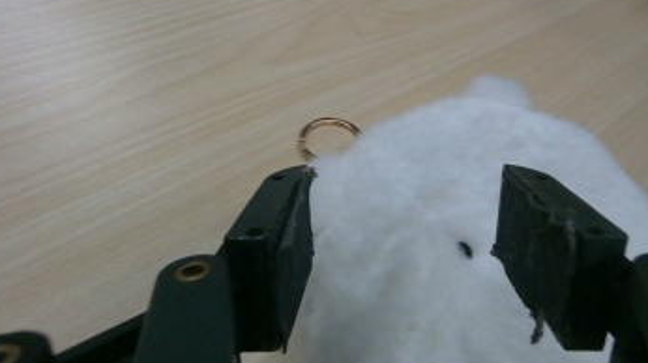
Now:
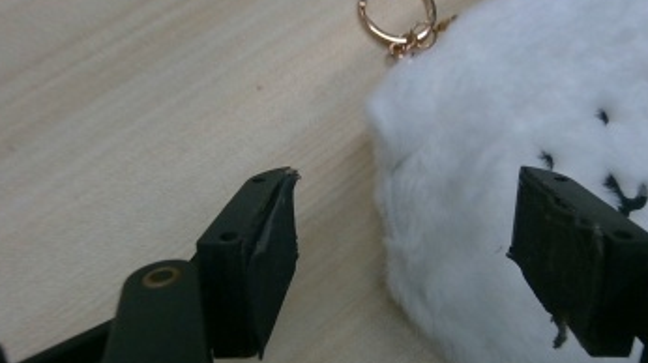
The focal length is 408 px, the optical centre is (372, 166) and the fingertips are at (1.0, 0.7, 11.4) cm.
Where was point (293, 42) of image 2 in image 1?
[237, 164]
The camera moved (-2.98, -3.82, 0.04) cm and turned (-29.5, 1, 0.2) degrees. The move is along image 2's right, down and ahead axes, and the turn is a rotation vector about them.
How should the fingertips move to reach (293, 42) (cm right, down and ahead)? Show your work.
Match in image 1: (237, 164)
Lens distortion: small
Without the rotation = (237, 164) rotated by (29.5, -1, -0.2) degrees = (207, -68)
Shift in y = -68 − 42 = -110 px
Pixels from centre = -68 − 166 = -234 px
Depth = (focal length × move down − pixels from centre × move ahead) / shift = (408 × (-3.82) − (-234) × 0.04) / (-110) = (-1558.56 − (-9.36)) / (-110) = -1549.2 / (-110) = 14.1 cm
Right of the camera = (x − centre x) × depth / focal length = (293 − 372) × 14.1 / 408 = -2.7 cm
Down from the camera = (y − centre y) × depth / focal length = (42 − 166) × 14.1 / 408 = -4.3 cm
From the fingertips = (right, down, depth) − fingertips = (-2.7, -4.3, 14.1) − (1.0, 0.7, 11.4) = (-3.7, -5.0, 2.7) cm
If I closed now, would that point be between the fingertips? no
